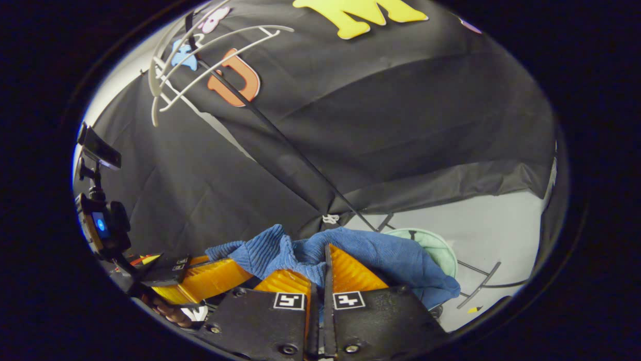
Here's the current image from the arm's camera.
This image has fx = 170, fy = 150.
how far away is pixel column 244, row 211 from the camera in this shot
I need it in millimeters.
965 mm.
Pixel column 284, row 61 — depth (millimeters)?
423 mm.
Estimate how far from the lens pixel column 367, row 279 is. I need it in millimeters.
81 mm.
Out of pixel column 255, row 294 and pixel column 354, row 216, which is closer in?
Pixel column 255, row 294.
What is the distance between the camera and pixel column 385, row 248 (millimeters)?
140 mm.
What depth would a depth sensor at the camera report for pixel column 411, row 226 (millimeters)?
743 mm.
